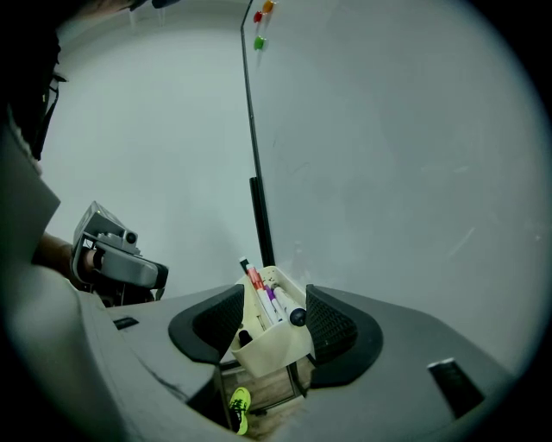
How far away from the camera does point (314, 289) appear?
8.8 centimetres

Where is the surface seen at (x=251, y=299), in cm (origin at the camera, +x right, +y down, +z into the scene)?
(-4.4, 14.1, 21.0)

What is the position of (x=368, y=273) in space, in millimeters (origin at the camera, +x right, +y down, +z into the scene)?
(52, 30, 61)

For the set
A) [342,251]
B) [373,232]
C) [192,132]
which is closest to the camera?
[373,232]

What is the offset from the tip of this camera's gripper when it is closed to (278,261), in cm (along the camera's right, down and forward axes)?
(1.0, 1.5, 10.2)

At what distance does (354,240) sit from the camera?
6.9cm

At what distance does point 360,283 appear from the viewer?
66 mm

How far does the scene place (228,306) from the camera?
0.236 feet

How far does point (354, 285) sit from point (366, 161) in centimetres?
7.2

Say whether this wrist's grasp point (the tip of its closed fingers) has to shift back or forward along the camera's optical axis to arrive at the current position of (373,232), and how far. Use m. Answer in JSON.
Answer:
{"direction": "back", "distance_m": 0.050}

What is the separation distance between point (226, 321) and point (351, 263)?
86mm

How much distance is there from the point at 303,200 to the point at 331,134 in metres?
0.06

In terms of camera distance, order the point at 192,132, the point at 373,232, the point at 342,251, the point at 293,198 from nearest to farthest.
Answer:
the point at 373,232 → the point at 342,251 → the point at 293,198 → the point at 192,132

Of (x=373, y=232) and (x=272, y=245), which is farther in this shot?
(x=272, y=245)

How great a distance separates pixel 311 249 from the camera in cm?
11.3

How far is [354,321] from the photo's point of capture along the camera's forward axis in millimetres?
44

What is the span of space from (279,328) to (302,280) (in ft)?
0.19

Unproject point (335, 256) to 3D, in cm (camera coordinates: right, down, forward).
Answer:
(4.2, 2.6, 8.6)

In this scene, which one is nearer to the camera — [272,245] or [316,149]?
[316,149]

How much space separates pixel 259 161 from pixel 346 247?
0.19m

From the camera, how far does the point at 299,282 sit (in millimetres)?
146

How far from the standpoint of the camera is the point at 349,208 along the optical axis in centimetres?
6.9

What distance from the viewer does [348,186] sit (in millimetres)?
68

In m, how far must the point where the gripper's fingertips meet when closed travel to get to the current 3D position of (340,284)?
0.06

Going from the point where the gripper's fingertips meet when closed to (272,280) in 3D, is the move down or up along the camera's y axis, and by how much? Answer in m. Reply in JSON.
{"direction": "down", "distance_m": 0.056}

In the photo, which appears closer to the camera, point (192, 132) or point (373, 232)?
point (373, 232)

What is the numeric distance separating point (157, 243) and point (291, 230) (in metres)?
0.47
